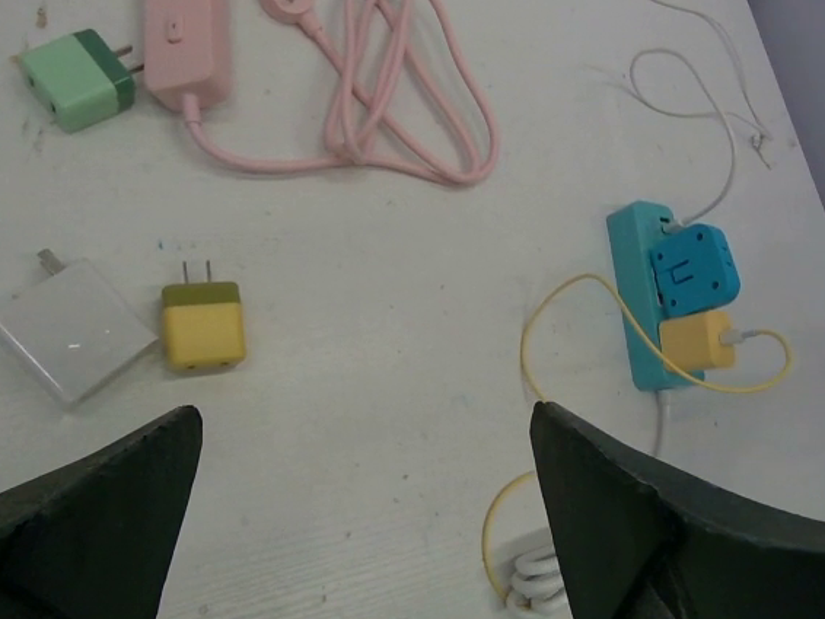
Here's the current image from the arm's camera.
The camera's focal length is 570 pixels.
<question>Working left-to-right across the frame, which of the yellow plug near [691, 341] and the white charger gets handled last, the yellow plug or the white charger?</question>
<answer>the yellow plug</answer>
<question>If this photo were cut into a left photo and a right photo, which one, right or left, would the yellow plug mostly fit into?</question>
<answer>right</answer>
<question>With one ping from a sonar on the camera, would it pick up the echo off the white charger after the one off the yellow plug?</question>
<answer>no</answer>
